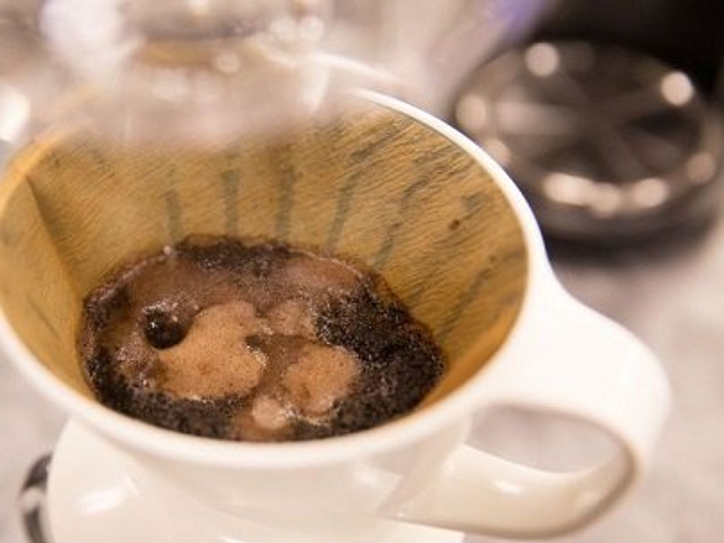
Measured end to end, the dark coffee liquid is approximately 3.0 inches.
